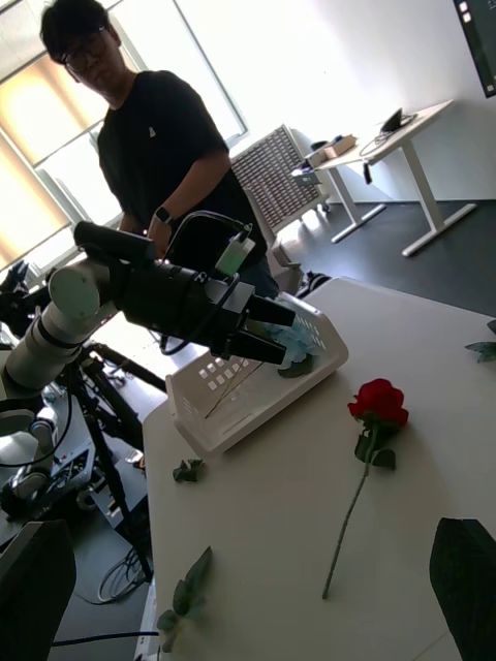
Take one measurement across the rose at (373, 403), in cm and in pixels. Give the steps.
Actual size: about 7.9 cm
Endpoints: (348, 404), (402, 402)
Size in the image = sqrt((402 - 348)^2 + (404 - 402)^2) = 54 px
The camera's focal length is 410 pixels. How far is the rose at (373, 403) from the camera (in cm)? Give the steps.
Depth = focal length * actual size / size in the image = 410 * 7.9 / 54 = 60.0 cm
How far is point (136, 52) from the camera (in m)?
4.053
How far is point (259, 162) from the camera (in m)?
4.356
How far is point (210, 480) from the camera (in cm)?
77.9
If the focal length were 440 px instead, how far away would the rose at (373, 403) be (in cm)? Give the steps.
Depth = focal length * actual size / size in the image = 440 * 7.9 / 54 = 64.4 cm
